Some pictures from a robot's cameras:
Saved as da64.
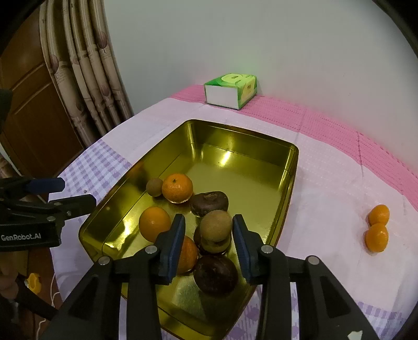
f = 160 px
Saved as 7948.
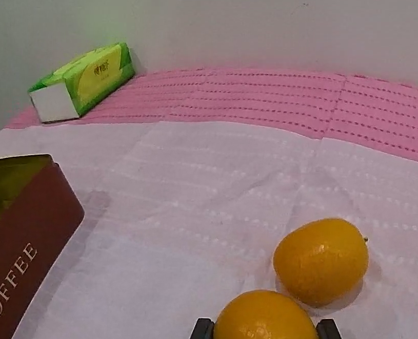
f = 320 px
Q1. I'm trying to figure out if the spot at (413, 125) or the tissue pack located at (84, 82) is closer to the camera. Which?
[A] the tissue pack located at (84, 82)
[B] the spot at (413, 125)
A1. [B]

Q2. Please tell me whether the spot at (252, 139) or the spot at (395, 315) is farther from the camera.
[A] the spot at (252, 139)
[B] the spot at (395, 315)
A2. [A]

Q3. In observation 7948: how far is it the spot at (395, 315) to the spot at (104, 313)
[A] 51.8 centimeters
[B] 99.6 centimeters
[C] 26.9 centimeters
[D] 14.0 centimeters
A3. [D]

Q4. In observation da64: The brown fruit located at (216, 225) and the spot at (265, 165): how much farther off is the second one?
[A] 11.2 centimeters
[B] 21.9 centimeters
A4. [A]

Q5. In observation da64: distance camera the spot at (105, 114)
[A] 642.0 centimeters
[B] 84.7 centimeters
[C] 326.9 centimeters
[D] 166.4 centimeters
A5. [B]

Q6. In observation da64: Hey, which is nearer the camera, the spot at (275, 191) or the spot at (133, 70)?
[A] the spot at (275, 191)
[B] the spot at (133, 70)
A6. [A]

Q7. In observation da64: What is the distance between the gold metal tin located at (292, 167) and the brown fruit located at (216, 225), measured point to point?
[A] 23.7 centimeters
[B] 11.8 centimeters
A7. [B]

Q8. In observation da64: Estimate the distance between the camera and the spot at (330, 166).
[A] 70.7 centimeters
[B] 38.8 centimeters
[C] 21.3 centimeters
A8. [C]

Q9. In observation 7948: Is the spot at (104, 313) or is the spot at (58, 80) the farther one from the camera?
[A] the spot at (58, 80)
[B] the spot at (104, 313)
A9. [A]

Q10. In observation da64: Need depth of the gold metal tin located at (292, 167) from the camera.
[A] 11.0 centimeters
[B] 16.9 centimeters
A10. [B]

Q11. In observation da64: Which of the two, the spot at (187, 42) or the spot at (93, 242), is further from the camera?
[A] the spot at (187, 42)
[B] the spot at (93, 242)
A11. [A]

